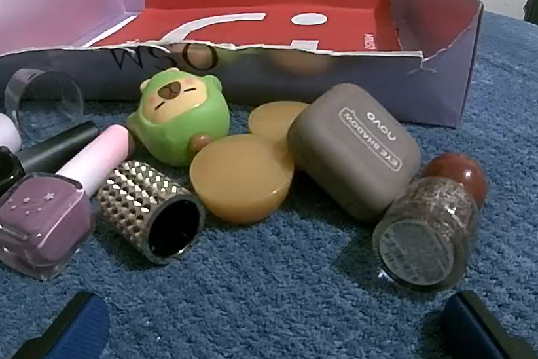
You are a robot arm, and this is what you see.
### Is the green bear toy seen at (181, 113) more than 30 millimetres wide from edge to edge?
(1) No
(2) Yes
(2) Yes

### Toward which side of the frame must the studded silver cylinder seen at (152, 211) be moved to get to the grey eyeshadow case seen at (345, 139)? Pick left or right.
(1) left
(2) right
(2) right

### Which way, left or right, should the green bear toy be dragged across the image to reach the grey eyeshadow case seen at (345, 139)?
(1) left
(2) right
(2) right

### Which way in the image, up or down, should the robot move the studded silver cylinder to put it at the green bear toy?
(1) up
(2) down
(1) up

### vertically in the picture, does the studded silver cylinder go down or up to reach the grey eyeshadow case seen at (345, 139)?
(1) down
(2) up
(2) up

